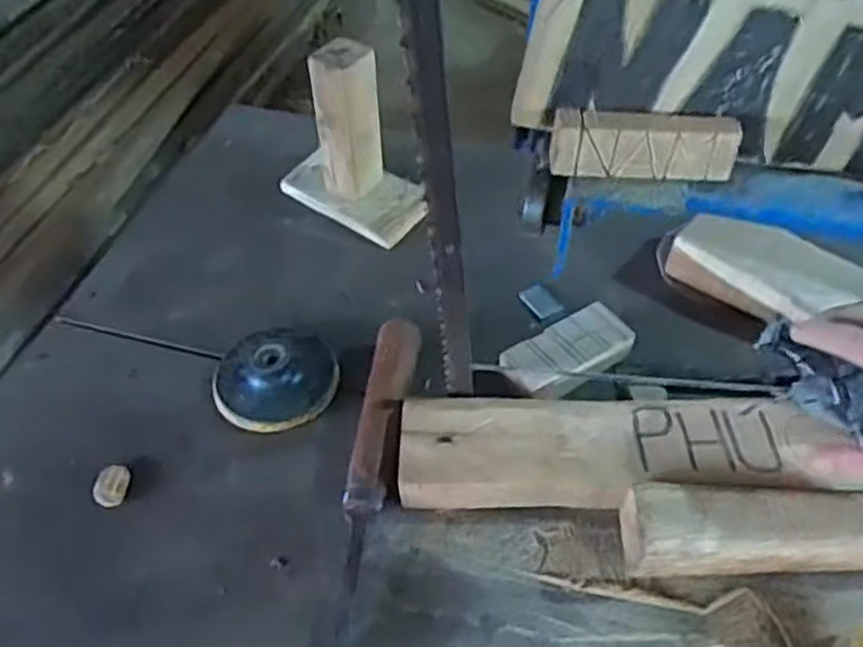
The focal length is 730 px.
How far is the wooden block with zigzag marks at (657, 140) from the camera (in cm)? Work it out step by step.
Opposite edges: (549, 140), (739, 149)
Actual span ≈ 8.3 cm
Span in pixels = √((739 − 549)² + (149 − 140)²) = 190 px
Distance from the camera = focal length × actual span ÷ span in pixels = 730 × 8.3 ÷ 190 = 31.9 cm
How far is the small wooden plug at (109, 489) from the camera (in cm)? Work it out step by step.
Opposite edges: (111, 464), (111, 508)
Actual span ≈ 3.0 cm
Span in pixels = 508 − 464 = 44 px
Distance from the camera = focal length × actual span ÷ span in pixels = 730 × 3.0 ÷ 44 = 49.8 cm
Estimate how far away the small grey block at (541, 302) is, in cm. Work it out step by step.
Opposite edges: (528, 287), (554, 317)
Actual span ≈ 3.3 cm
Span in pixels = √((554 − 528)² + (317 − 287)²) = 40 px
Distance from the camera = focal length × actual span ÷ span in pixels = 730 × 3.3 ÷ 40 = 60.2 cm
